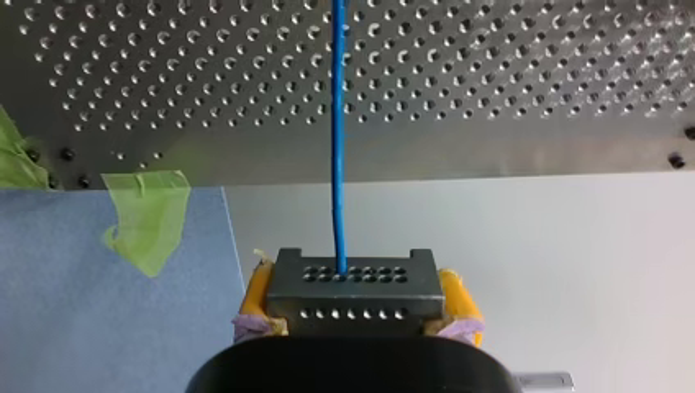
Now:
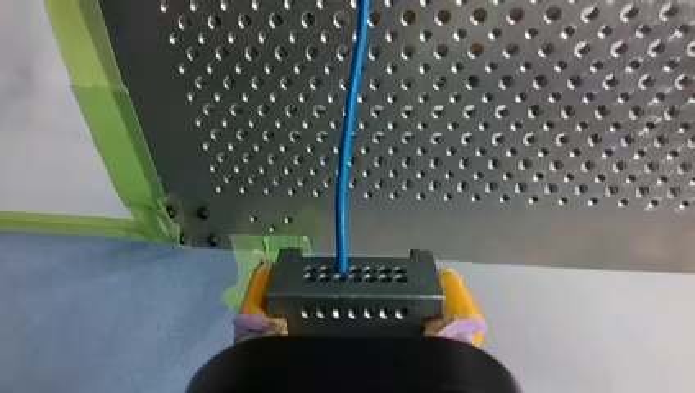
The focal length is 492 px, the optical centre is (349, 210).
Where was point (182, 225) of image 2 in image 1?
[49, 168]
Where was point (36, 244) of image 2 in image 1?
out of view
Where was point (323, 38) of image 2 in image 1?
out of view
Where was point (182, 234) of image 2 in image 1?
[51, 178]
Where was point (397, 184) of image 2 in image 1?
[259, 110]
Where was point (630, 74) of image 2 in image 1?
out of view
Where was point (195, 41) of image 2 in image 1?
out of view
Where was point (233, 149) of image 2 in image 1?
[83, 84]
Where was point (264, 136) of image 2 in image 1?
[113, 68]
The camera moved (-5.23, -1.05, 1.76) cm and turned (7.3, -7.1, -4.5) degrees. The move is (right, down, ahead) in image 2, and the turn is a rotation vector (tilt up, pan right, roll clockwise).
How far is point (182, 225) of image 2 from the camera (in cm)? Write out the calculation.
Same point in image 1: (49, 168)
Lens distortion: small
Corrected for the turn = (49, 168) rotated by (-7.3, 7.1, 4.5) degrees = (130, 212)
Parallax in x = 130 - 182 = -52 px
Pixels from centre = 130 - 349 = -219 px
Depth = (focal length · move right - pixels from centre · move ahead) / parallax = (492 · (-5.23) - (-219) · 1.76) / (-52) = (-2573.16 - (-385.44)) / (-52) = -2187.72 / (-52) = 42.1 cm
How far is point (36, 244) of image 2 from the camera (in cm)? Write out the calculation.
Same point in image 1: out of view, so can't triangulate
Estimated depth ≈ 51.2 cm
